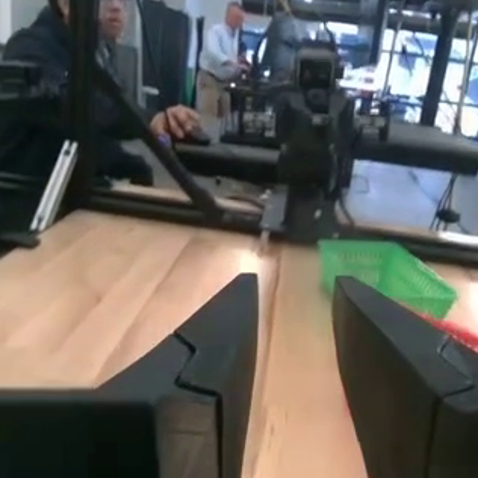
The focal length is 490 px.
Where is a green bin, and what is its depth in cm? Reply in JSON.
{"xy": [378, 263], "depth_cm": 64.6}
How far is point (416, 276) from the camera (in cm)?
58.9
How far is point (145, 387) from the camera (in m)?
0.059
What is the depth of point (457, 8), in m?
1.273
